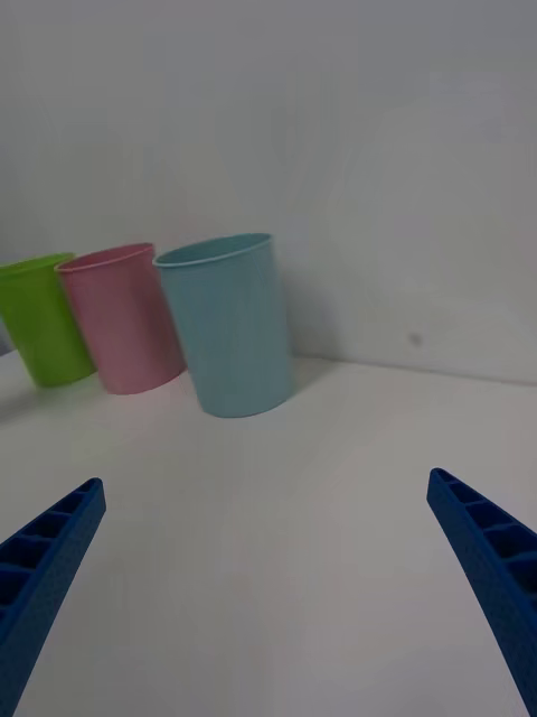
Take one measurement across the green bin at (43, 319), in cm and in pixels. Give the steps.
Actual span ~ 25.2 cm
Opposite edges: (33, 259), (54, 387)
Span in the image = sqrt((54 - 33)**2 + (387 - 259)**2) = 130 px
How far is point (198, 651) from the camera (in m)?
0.317
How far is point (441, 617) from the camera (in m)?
0.290
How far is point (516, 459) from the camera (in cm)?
39.5
